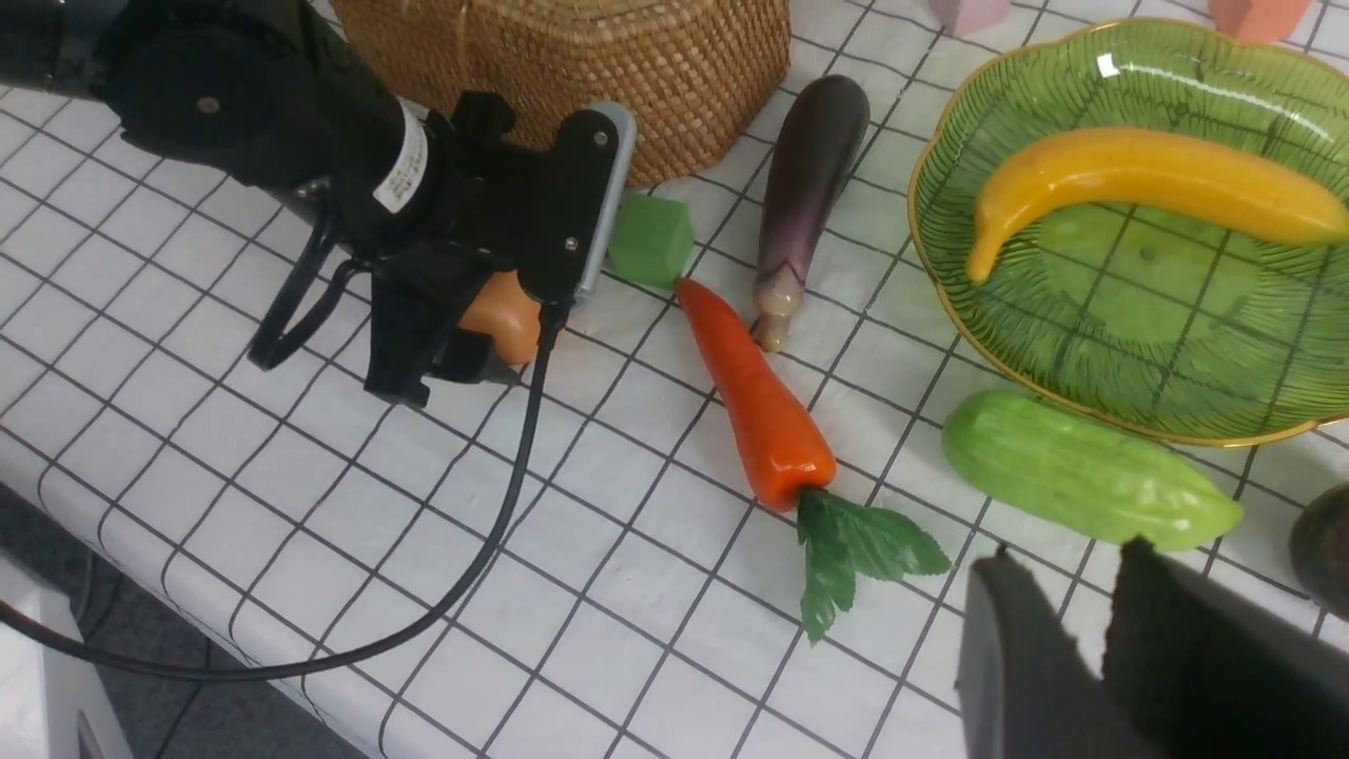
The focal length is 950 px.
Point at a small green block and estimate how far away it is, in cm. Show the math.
Position in the image: (648, 239)
Endpoints: (640, 284), (663, 199)
Size in pixels = √((663 − 640)² + (284 − 199)²) = 88 px
Actual size ≈ 4.6 cm
Distance = focal length × actual size ÷ size in pixels = 950 × 4.6 ÷ 88 = 49.7 cm
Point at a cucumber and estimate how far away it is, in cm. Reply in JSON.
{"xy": [1087, 484], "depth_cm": 40.6}
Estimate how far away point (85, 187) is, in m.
0.602
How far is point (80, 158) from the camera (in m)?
0.615
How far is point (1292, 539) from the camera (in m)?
0.409
